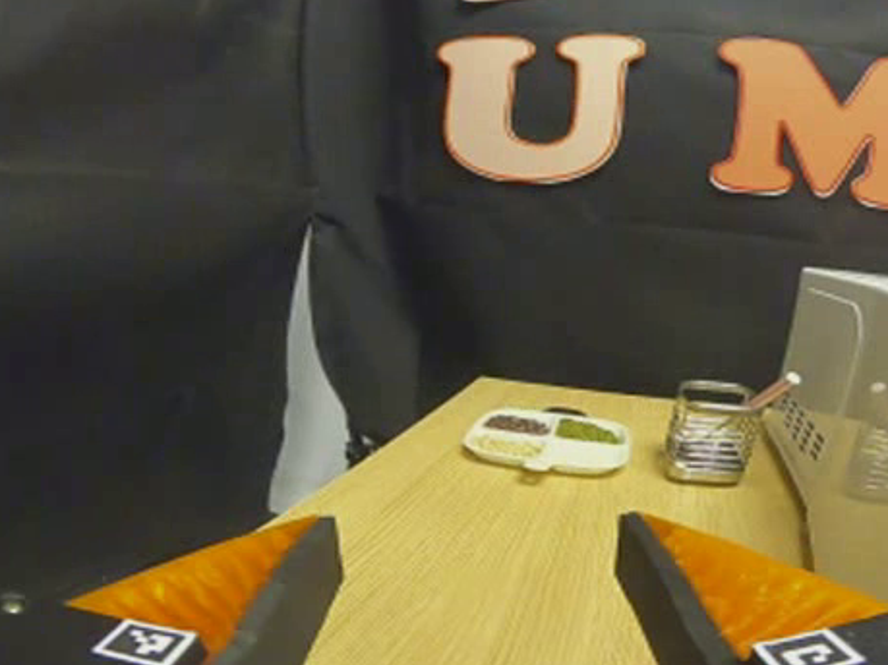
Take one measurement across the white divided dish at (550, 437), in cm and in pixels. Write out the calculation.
True size ≈ 17.8 cm
Edge pixels: (464, 433), (630, 447)
Size in the image = √((630 - 464)² + (447 - 433)²) = 167 px
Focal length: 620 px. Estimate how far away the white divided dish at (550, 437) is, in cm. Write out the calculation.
Depth = focal length · true size / size in the image = 620 · 17.8 / 167 = 66.1 cm
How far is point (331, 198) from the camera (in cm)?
110.1
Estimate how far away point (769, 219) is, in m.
0.819
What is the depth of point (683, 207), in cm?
86.3
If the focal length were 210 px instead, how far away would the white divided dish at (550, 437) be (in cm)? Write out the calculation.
Depth = focal length · true size / size in the image = 210 · 17.8 / 167 = 22.4 cm
